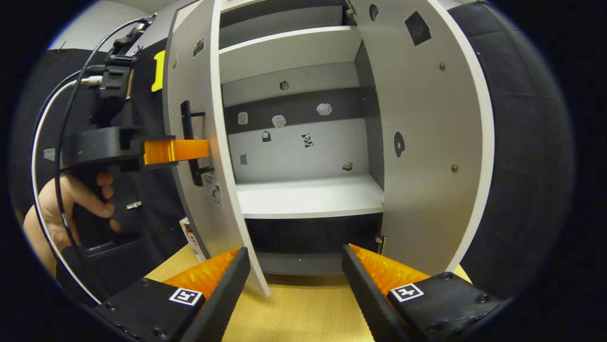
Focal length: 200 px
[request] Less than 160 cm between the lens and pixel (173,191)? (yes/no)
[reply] Yes
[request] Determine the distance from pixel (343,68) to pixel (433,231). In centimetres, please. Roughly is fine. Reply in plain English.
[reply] Measured point to point, pixel (343,68) and pixel (433,231) are 61 cm apart.
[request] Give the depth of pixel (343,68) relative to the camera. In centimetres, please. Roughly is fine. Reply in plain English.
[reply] Measured from the camera, pixel (343,68) is 55 cm away.
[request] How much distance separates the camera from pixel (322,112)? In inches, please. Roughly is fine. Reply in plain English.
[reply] Pixel (322,112) has a depth from the camera of 24 in.
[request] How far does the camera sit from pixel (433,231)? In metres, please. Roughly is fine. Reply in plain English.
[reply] Pixel (433,231) lies at roughly 0.16 m from the camera.
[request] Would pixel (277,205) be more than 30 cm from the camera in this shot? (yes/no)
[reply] Yes
